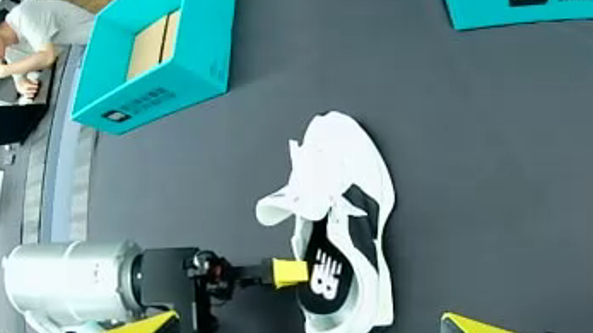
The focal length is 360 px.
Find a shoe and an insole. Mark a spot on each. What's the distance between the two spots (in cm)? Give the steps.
Shoe: at (337, 195), depth ~ 40.3 cm
Insole: at (322, 297), depth ~ 39.5 cm
Gap in the image plane ~ 11.8 cm
Depth gap = 40.3 - 39.5 = 0.8 cm
Distance = sqrt(gap in the image plane**2 + depth gap**2) = sqrt(11.8**2 + 0.8**2) = 11.8 cm
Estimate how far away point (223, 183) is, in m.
0.589
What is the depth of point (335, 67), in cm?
52.4
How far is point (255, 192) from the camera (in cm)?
55.4
